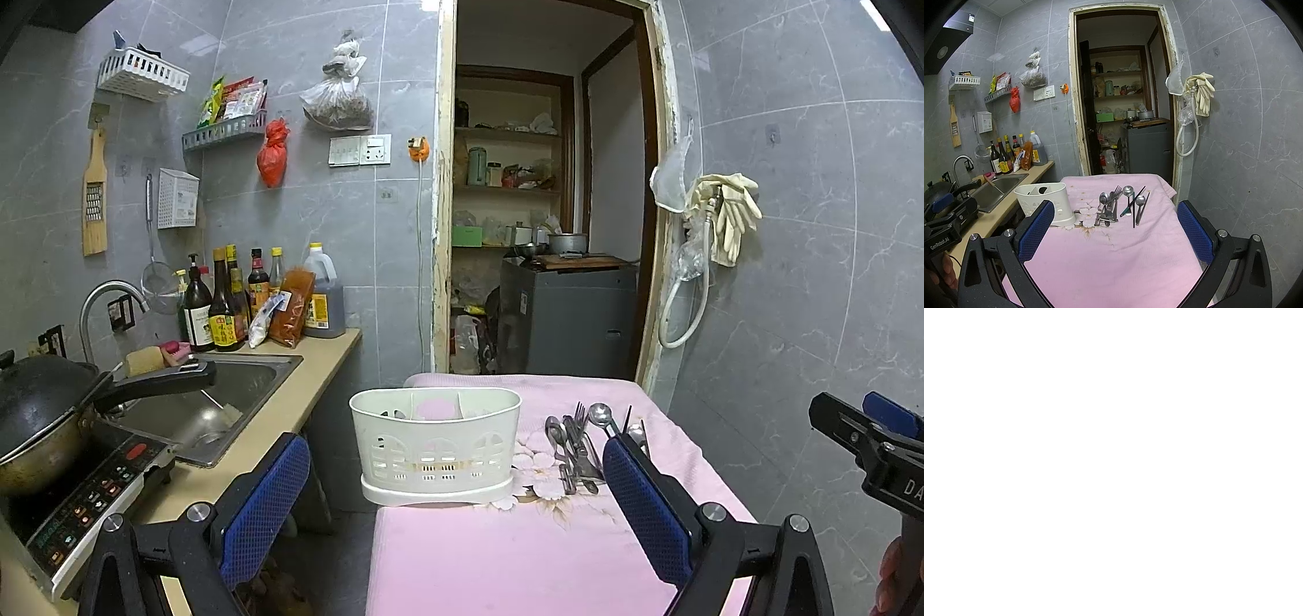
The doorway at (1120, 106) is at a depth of 217 centimeters.
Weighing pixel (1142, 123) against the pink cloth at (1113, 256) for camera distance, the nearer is the pink cloth at (1113, 256).
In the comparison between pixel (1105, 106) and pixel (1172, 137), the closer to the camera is pixel (1172, 137).
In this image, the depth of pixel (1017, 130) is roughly 94 centimeters.
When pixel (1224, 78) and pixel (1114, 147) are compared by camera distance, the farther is pixel (1114, 147).
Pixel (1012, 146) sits 93 centimeters from the camera.
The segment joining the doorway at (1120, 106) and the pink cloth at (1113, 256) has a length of 216 centimeters.
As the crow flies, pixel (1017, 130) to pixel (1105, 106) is 150 centimeters.
